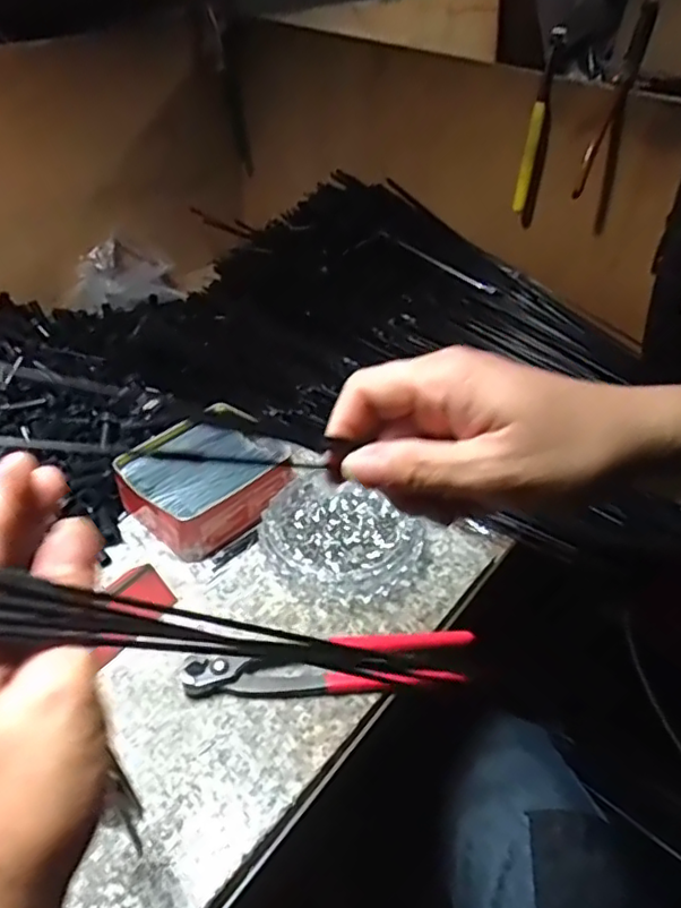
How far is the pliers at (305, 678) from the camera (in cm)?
45.4
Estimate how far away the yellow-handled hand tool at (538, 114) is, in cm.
63.9
